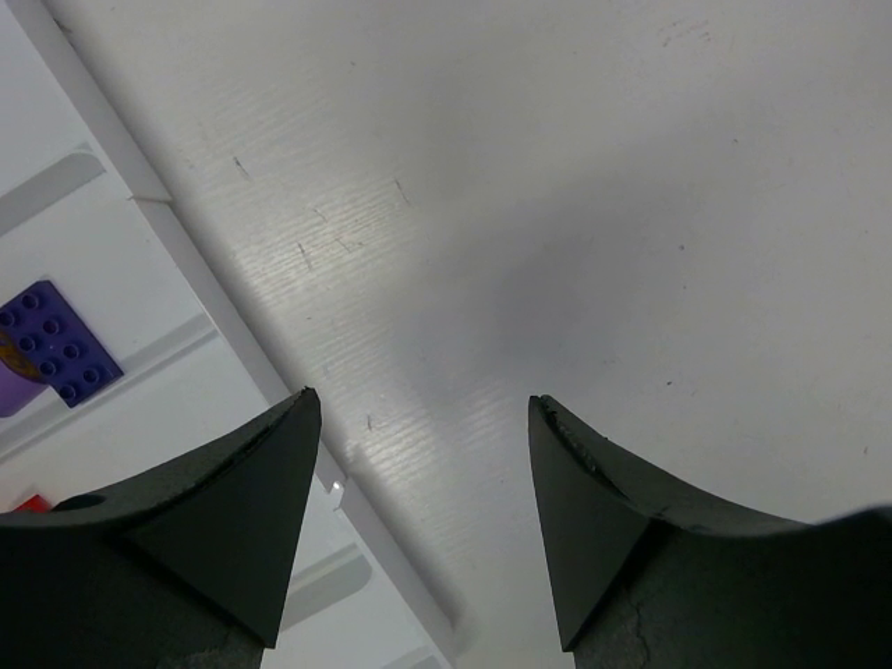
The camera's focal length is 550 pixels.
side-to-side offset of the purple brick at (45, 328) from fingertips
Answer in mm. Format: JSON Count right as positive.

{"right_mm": -209}

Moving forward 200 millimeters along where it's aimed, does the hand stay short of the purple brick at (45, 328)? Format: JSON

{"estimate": false}

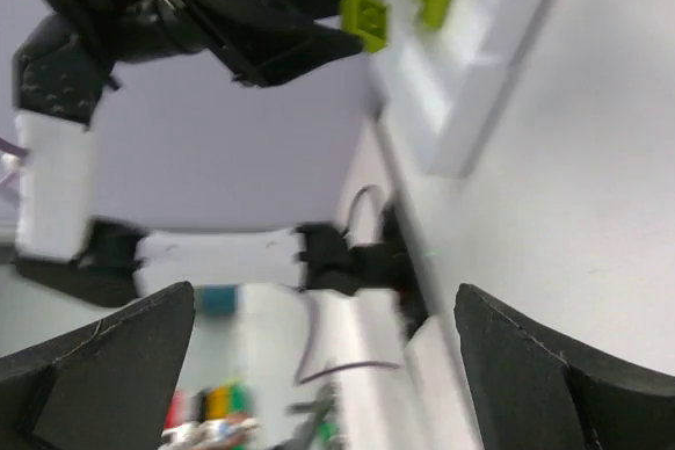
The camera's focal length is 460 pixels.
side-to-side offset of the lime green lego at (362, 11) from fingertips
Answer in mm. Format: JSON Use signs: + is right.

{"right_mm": 19}

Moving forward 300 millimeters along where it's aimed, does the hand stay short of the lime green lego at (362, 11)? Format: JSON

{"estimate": false}

